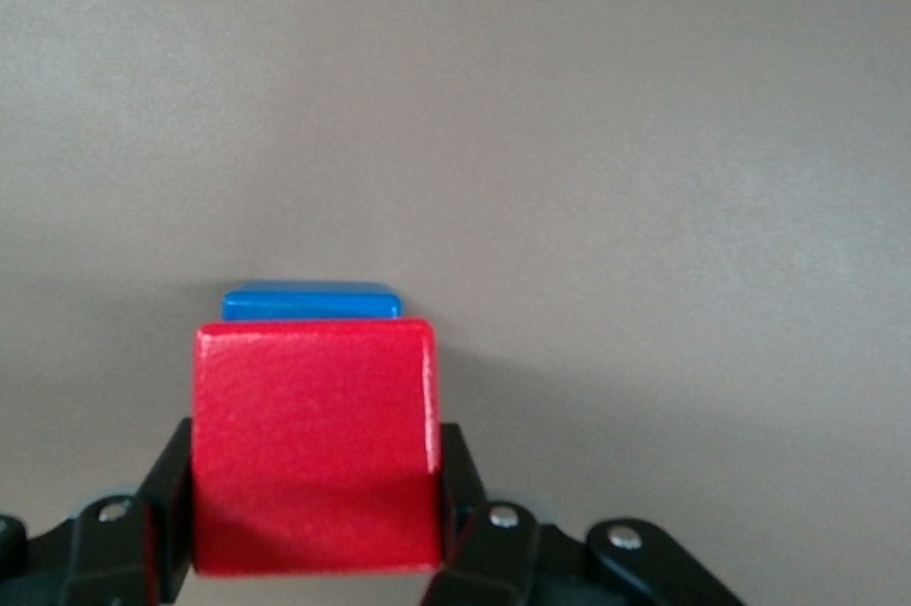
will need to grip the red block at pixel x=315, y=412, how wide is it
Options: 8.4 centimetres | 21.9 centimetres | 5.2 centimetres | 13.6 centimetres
5.2 centimetres
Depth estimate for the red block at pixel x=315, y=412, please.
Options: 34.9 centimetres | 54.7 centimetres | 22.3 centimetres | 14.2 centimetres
14.2 centimetres
